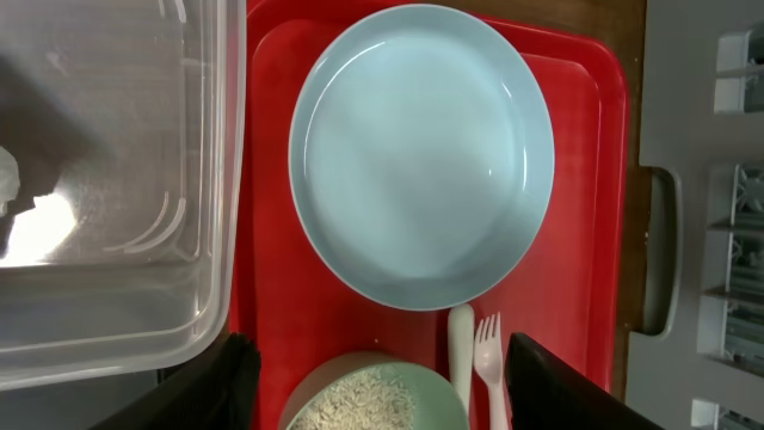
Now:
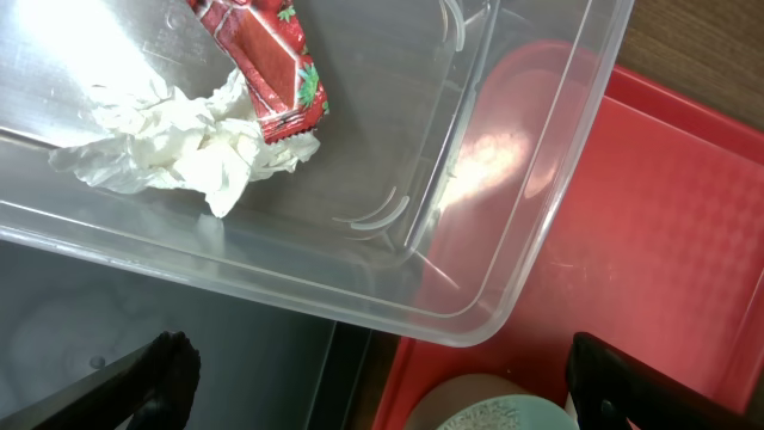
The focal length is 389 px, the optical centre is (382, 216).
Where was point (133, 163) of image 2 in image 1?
out of view
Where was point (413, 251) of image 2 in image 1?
[209, 255]
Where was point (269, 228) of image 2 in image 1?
[19, 285]
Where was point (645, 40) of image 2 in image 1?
out of view
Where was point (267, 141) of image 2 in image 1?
out of view
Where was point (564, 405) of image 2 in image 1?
[447, 353]
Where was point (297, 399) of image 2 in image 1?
out of view
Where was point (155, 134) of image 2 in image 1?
out of view
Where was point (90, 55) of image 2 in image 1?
out of view
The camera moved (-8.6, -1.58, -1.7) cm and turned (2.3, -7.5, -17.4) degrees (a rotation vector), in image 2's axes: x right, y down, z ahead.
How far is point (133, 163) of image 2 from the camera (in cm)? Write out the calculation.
Same point in image 1: out of view, so can't triangulate
Estimated depth ≈ 14.7 cm
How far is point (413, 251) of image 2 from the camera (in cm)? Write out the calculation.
Same point in image 1: (209, 255)
Lens distortion: small
With the camera's turn undone = (209, 255) rotated by (-2.3, 7.5, 17.4) degrees = (260, 225)
Shift in x = 260 - 413 = -153 px
Pixels from centre = 260 - 382 = -122 px
Depth = (focal length · move right - pixels from centre · move ahead) / shift = (389 · (-8.6) - (-122) · (-1.7)) / (-153) = (-3345.4 - 207.4) / (-153) = -3552.8 / (-153) = 23.2 cm
